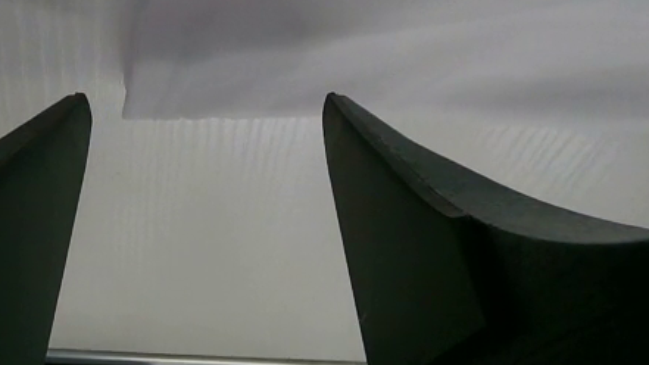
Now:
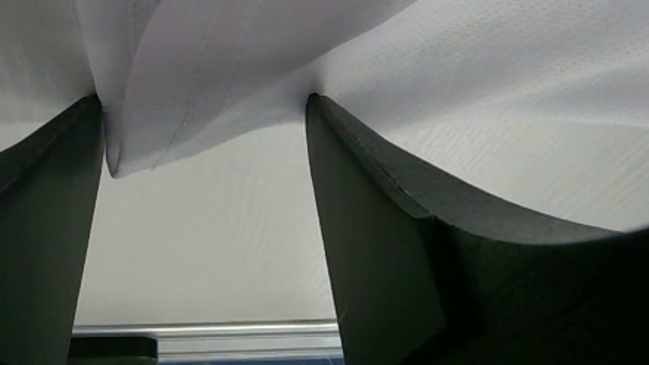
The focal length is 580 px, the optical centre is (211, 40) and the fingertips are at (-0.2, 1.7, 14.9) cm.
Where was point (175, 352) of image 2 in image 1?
out of view
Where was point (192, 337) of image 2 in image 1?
out of view
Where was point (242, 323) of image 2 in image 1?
[246, 358]
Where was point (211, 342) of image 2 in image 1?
out of view
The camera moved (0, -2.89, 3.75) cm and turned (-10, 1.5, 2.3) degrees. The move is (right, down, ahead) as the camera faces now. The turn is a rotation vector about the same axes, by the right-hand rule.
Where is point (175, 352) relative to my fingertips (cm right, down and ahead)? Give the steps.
Same point in image 1: out of view, so can't triangulate
Depth ≈ 31.3 cm
Right of the camera ≈ -1.9 cm
Down from the camera ≈ 17.0 cm
Offset = (right, down, depth) - fingertips = (-1.9, 17.0, 31.3) - (-0.2, 1.7, 14.9) = (-1.7, 15.3, 16.4) cm
Would closing now pinch that exact spot? no
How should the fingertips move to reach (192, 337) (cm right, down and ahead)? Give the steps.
Same point in image 1: out of view, so can't triangulate
Depth ≈ 29.3 cm
Right of the camera ≈ -1.0 cm
Down from the camera ≈ 15.2 cm
Offset = (right, down, depth) - fingertips = (-1.0, 15.2, 29.3) - (-0.2, 1.7, 14.9) = (-0.8, 13.5, 14.4) cm
Would closing now pinch that exact spot? no
